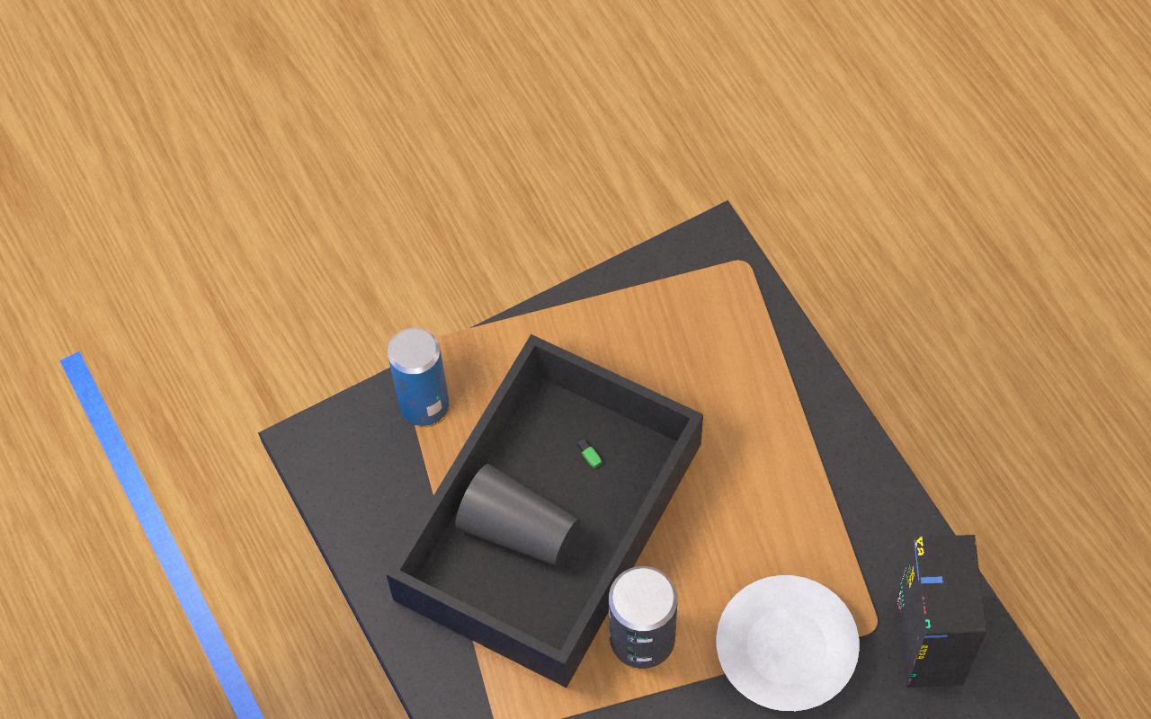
the plug located at (590, 454) camera depth: 2.28 m
est. distance the surface at (42, 521) to the plate located at (788, 643): 1.25 m
point-to-point distance the can located at (418, 376)–the plug located at (590, 454): 0.21 m
camera depth of the plate located at (788, 643): 2.19 m
sensor-to-surface at (42, 521) distance: 3.01 m
